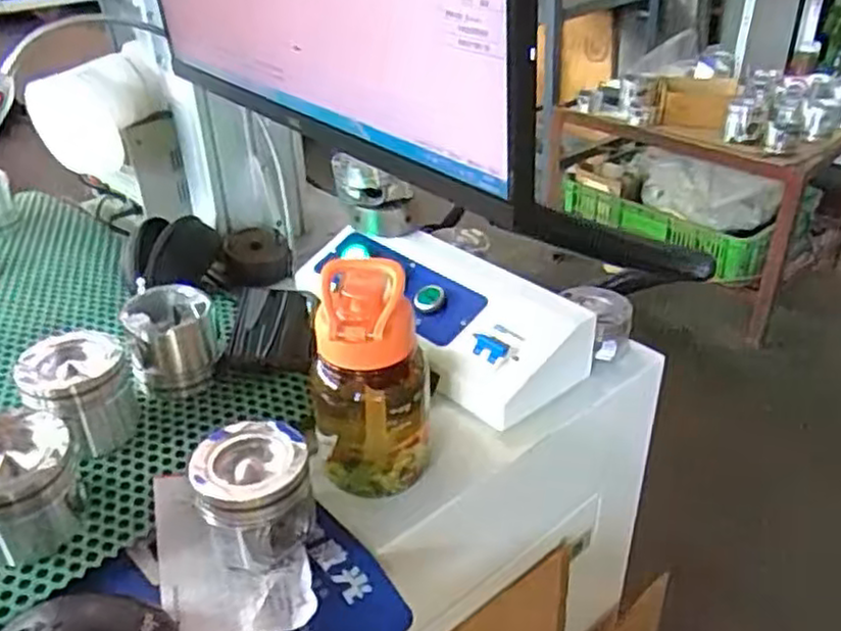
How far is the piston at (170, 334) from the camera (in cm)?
66.2
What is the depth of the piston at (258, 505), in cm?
52.4
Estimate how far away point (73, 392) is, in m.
0.555
